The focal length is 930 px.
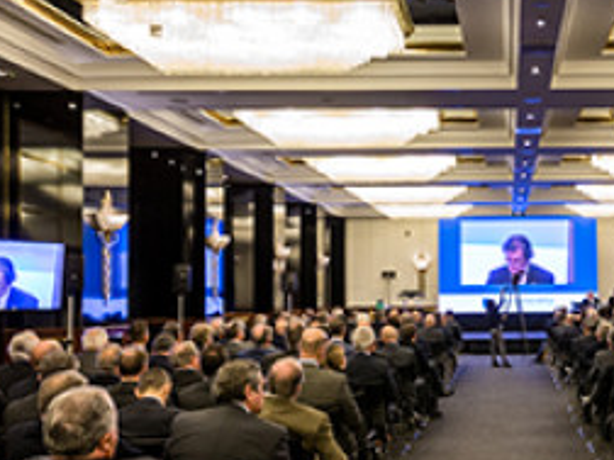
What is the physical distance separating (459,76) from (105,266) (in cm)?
491

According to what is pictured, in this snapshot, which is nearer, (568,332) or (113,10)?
(113,10)

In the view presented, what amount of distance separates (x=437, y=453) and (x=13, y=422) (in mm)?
4103

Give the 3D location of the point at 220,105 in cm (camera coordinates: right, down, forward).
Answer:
(-86, -133, 1050)

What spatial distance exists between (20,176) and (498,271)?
1575cm

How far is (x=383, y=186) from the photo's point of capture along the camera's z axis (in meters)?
18.1

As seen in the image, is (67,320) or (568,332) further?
(568,332)

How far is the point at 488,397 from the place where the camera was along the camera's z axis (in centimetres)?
1208

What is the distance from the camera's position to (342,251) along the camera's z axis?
27274 millimetres

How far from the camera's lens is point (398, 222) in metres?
27.4

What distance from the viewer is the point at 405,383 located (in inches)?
339

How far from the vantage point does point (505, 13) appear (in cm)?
776

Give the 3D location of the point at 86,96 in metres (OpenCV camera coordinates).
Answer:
(-2.20, -1.38, 10.49)

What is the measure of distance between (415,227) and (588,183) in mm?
10291

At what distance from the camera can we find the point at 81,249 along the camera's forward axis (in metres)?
10.5

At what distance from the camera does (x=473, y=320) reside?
2284 centimetres

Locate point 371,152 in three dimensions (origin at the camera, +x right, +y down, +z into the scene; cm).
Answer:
(91, -105, 1273)

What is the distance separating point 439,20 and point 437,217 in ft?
57.6

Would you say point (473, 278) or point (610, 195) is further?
point (473, 278)

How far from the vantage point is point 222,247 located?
15558 mm

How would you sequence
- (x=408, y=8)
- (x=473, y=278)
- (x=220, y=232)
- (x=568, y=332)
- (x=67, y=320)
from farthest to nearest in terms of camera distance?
1. (x=473, y=278)
2. (x=220, y=232)
3. (x=568, y=332)
4. (x=67, y=320)
5. (x=408, y=8)

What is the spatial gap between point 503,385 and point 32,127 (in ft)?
23.9

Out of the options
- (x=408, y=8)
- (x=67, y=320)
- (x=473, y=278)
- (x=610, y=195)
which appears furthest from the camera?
(x=473, y=278)
